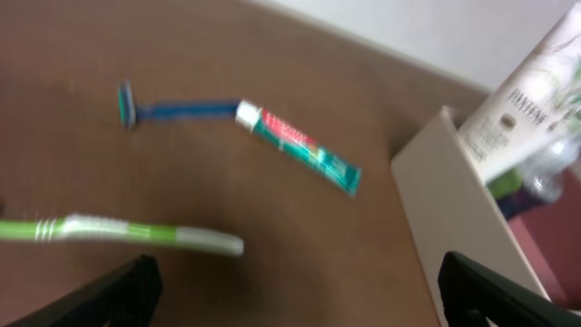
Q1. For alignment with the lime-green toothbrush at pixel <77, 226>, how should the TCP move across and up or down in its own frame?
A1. left by 0.146 m; down by 0.053 m

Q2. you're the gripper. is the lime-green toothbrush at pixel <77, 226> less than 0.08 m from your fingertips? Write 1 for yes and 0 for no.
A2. 0

